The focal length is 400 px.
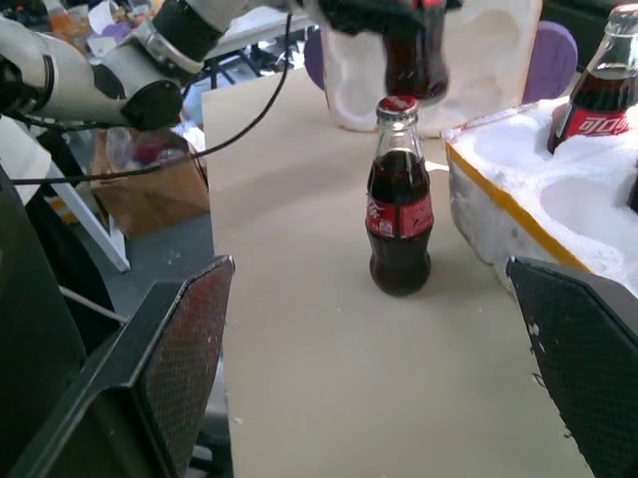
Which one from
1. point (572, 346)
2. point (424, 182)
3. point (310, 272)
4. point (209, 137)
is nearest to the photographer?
point (572, 346)

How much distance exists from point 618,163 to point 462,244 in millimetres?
146

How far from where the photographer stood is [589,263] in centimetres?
23.5

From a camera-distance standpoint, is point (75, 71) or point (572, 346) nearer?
point (572, 346)

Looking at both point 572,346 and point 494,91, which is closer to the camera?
point 572,346

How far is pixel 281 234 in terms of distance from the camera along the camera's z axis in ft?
1.505

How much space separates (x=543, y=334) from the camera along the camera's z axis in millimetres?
84

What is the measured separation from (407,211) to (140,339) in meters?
0.261

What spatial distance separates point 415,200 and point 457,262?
0.121m

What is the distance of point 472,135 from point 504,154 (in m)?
0.033

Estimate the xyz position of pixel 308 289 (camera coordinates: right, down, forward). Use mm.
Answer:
(-7, 52, 396)

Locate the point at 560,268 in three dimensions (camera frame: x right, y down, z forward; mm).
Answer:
(52, 7, 83)

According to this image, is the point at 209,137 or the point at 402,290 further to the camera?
the point at 209,137

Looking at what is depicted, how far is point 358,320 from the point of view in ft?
1.189

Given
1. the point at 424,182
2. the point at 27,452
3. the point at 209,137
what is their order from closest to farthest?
the point at 27,452 → the point at 424,182 → the point at 209,137

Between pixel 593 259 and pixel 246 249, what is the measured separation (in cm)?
32.7

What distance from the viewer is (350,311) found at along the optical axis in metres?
0.370

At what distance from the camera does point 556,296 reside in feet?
0.262

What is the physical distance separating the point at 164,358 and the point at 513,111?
15.62 inches

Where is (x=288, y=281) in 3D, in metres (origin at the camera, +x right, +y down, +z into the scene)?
(-0.028, 0.045, 0.407)

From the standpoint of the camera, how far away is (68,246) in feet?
2.786

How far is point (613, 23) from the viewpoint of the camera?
0.960 feet

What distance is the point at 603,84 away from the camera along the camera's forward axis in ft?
1.017
